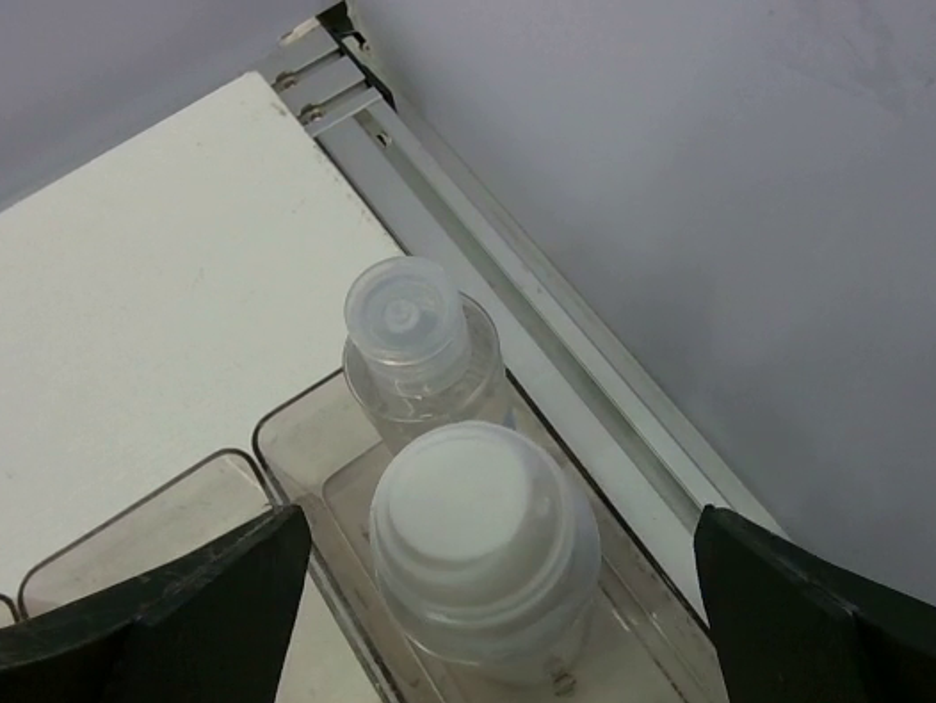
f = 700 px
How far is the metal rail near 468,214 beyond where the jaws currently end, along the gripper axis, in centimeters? about 21.6 cm
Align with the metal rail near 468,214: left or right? left
